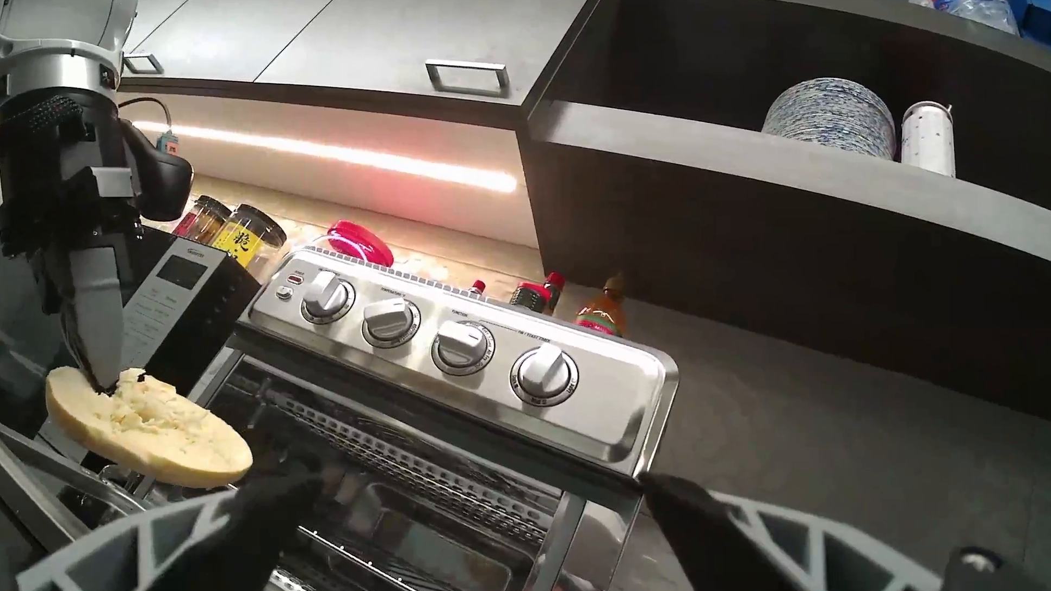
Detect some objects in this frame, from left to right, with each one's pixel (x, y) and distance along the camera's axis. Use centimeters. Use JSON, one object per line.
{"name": "yellow label jar", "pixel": [248, 230], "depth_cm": 83.6}
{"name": "red plastic lid", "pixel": [348, 238], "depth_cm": 85.9}
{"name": "sauce bottle", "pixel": [604, 313], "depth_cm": 65.3}
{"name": "blue white woven basket", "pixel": [842, 113], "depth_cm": 60.9}
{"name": "white canister", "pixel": [927, 143], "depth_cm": 54.8}

